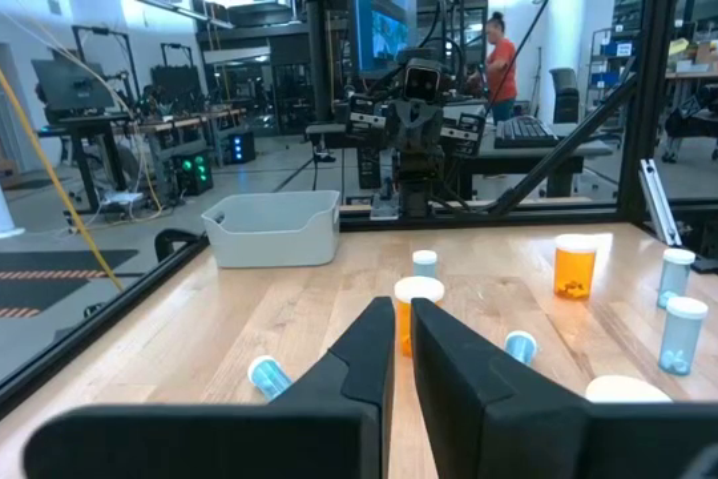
(1) Should the end effector go left or right so it's aligned with the white cap at <686, 308>?
Solution: right
